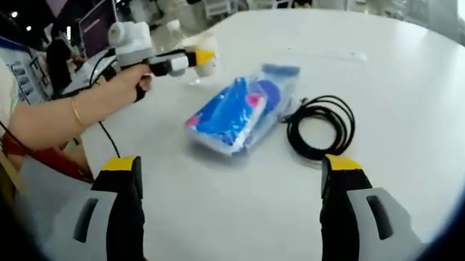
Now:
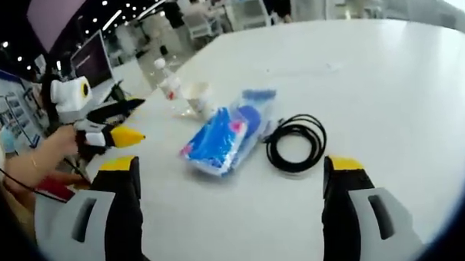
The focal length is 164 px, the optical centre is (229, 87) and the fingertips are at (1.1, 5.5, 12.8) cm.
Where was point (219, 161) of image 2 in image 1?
[231, 138]
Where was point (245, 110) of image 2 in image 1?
[265, 85]
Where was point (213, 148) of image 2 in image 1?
[225, 122]
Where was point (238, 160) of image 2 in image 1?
[253, 139]
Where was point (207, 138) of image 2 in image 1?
[219, 110]
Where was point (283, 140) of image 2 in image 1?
[305, 122]
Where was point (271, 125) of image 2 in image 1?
[293, 104]
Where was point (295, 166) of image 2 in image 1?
[318, 152]
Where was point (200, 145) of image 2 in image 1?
[210, 117]
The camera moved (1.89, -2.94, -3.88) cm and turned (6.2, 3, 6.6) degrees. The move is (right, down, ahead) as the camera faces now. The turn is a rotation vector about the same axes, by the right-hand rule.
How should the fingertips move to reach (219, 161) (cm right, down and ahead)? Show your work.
Same point in image 1: (231, 138)
Lens distortion: too large to triangulate
Depth ≈ 25.9 cm
Right of the camera ≈ -1.8 cm
Down from the camera ≈ 12.7 cm
From the fingertips = (right, down, depth) − fingertips = (-1.8, 12.7, 25.9) − (1.1, 5.5, 12.8) = (-2.9, 7.2, 13.1) cm
Would the fingertips close on that exact spot? no
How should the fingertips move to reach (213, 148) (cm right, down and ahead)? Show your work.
Same point in image 1: (225, 122)
Lens distortion: small
Corrected for the turn = (225, 122) rotated by (-6.2, -3, -6.6) degrees = (221, 142)
Disparity in x = 221 − 213 = 8 px, too small to triangulate
Depth ≈ 27.4 cm
Right of the camera ≈ -2.9 cm
Down from the camera ≈ 10.8 cm
From the fingertips = (right, down, depth) − fingertips = (-2.9, 10.8, 27.4) − (1.1, 5.5, 12.8) = (-4.0, 5.3, 14.6) cm
Would the fingertips close on that exact spot? no
